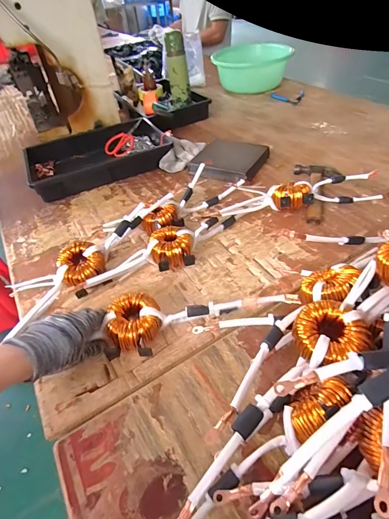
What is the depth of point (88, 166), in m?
0.828
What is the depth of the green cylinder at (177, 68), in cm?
100.3
